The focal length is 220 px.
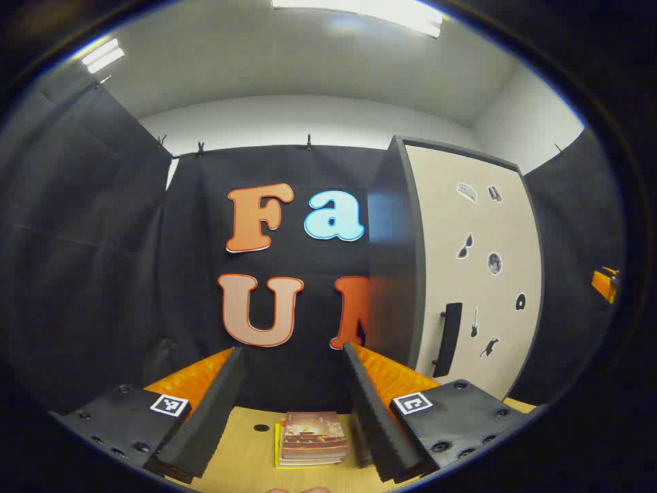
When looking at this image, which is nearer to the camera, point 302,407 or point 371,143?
point 302,407

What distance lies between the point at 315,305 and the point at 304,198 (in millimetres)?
383

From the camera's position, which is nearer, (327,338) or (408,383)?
(408,383)

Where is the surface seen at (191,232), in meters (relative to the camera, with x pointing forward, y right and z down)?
(0.609, -0.443, -0.054)

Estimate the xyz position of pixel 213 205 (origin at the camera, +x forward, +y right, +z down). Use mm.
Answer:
(630, -372, -157)

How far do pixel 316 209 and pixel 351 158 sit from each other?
0.281 m

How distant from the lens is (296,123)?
1073 mm

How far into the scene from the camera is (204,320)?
1.971ft

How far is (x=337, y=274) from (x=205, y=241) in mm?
440

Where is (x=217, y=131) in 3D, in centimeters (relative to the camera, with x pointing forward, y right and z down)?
(100.0, -61.8, -78.7)

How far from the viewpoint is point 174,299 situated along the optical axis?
22.73 inches

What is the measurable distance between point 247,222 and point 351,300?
16.76 inches

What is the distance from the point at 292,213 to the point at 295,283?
247 mm

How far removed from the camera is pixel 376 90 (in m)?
1.103

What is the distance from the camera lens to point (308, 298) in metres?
0.650

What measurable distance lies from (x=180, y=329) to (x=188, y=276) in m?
0.220

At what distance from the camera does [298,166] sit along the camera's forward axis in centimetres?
70.1

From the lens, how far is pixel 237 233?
0.643 m

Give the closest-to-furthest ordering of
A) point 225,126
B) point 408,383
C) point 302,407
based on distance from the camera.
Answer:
point 408,383 < point 302,407 < point 225,126

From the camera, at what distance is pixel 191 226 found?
61.0cm

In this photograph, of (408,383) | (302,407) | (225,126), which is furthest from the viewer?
(225,126)

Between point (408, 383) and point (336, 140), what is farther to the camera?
point (336, 140)

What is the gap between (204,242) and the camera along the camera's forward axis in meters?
0.625
